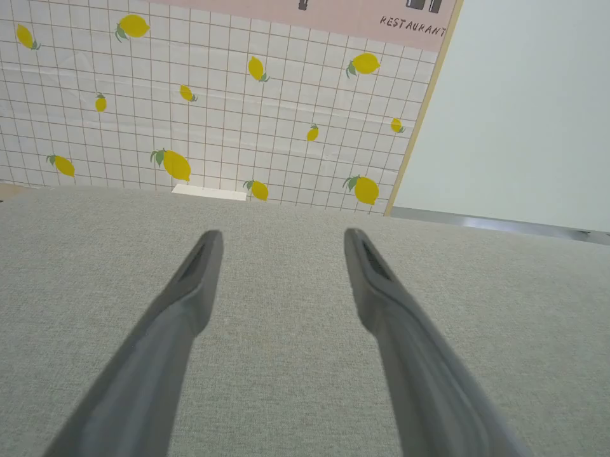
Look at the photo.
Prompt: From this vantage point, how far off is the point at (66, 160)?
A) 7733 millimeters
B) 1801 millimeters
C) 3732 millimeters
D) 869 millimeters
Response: D

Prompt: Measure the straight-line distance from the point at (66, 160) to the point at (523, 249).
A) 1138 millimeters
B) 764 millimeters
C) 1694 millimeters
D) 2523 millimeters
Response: A

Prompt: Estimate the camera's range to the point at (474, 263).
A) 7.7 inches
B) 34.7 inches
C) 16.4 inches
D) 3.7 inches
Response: C

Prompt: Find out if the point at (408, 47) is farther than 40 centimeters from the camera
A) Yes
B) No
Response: A

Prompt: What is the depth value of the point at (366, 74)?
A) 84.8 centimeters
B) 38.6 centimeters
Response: A

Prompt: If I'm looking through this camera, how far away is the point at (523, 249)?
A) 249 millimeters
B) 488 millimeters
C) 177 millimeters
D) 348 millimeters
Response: B

